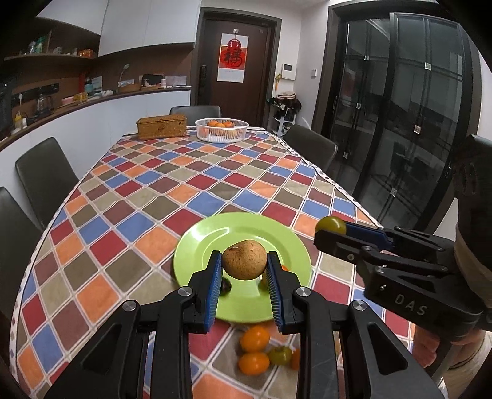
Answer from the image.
Going by the photo, to move the wicker box at column 162, row 126 to where the brown round fruit at column 244, row 259 is, would you go right or left?
[A] left
[B] right
B

Relative to the wicker box at column 162, row 126, which way is the green plate at column 246, row 229 in the photo: right or left?
[A] left
[B] right
B

Which is it in the photo: is the green tomato at column 280, row 355 to the left or to the right of the wicker box at column 162, row 126?
[A] right
[B] left
A

Using the wrist camera's axes, express the position of the dark plum at column 226, row 287 relative to the wicker box at column 162, row 126 as left/right, up/down and forward/back distances.
[A] 371 mm to the right / 506 mm down / 557 mm back
[B] 371 mm to the left / 506 mm up / 557 mm back
[C] 371 mm to the left / 506 mm down / 557 mm back
[D] 371 mm to the right / 506 mm up / 557 mm back
A

